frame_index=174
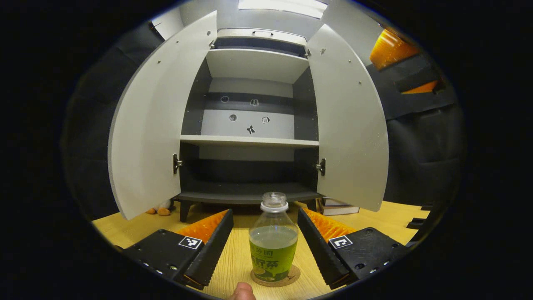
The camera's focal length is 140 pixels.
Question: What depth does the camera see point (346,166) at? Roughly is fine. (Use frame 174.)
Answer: approx. 31cm

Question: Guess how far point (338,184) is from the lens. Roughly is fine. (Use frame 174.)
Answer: approx. 33cm

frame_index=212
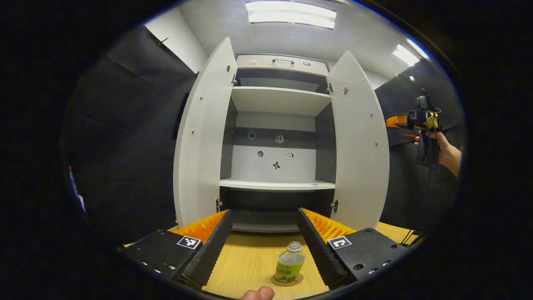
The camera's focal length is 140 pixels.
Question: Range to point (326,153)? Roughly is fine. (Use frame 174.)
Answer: approx. 40cm

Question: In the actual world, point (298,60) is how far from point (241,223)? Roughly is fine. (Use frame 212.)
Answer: approx. 94cm

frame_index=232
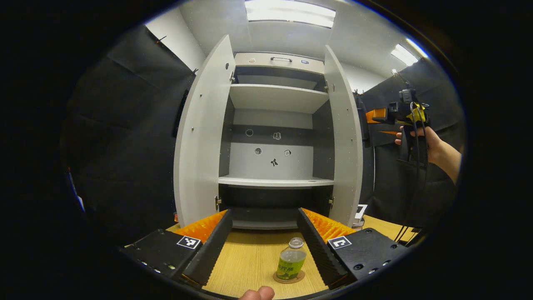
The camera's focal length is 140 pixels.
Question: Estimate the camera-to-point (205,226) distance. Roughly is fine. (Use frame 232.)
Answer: approx. 10cm

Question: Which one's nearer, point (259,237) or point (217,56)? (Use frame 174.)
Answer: point (259,237)

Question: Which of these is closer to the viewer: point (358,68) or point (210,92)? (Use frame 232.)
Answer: point (210,92)

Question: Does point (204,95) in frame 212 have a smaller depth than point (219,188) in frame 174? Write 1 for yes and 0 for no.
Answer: 1

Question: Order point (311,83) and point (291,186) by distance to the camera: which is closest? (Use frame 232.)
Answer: point (291,186)

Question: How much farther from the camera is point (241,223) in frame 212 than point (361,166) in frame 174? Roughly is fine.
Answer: 22cm

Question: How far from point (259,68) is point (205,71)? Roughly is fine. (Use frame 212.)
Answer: approx. 40cm

